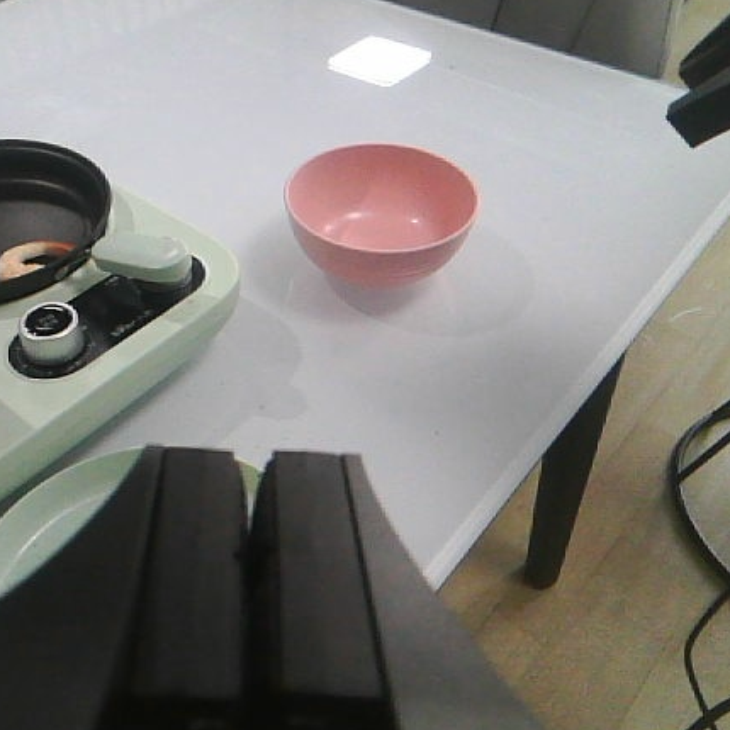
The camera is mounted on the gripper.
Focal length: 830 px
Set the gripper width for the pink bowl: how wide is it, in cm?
Somewhere near 12.6 centimetres.
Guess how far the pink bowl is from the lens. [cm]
Around 63.2 centimetres.
